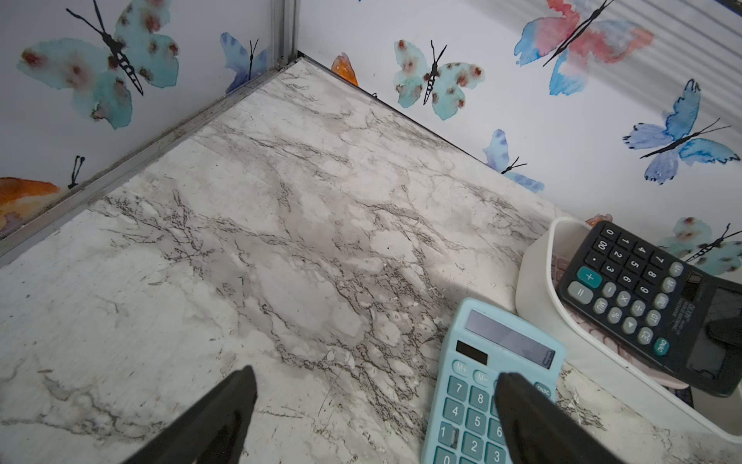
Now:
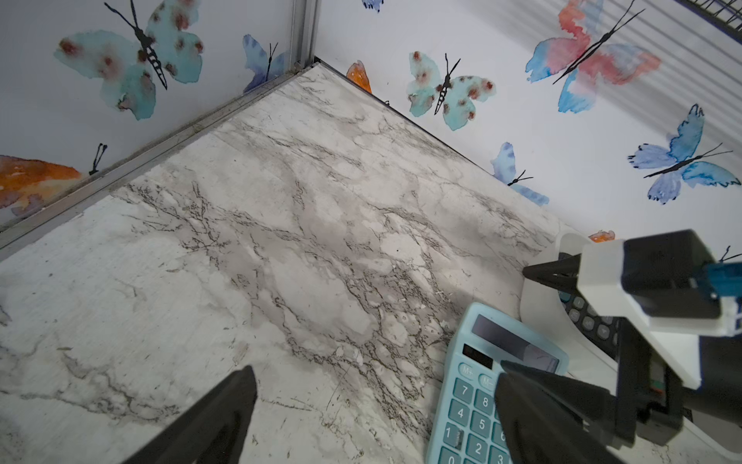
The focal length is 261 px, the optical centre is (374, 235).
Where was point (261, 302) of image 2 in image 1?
[248, 310]
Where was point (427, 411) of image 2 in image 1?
[422, 410]
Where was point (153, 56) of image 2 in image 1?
[125, 61]
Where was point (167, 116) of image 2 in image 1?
[146, 123]
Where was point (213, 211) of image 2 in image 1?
[195, 219]
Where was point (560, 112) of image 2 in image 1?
[551, 95]
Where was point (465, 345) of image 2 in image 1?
[458, 341]
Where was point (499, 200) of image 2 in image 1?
[492, 190]
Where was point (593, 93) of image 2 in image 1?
[585, 73]
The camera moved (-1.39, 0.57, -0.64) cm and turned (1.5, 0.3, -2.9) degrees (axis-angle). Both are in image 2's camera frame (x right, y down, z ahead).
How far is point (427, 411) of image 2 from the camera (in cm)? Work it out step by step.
Match in image 1: (422, 410)
Lens distortion: small, but non-square pixels can throw off triangulation
Depth: about 23.6 cm
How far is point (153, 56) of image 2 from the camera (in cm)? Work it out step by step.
Match in image 1: (125, 61)
Lens distortion: small, but non-square pixels can throw off triangulation
Depth: about 28.6 cm
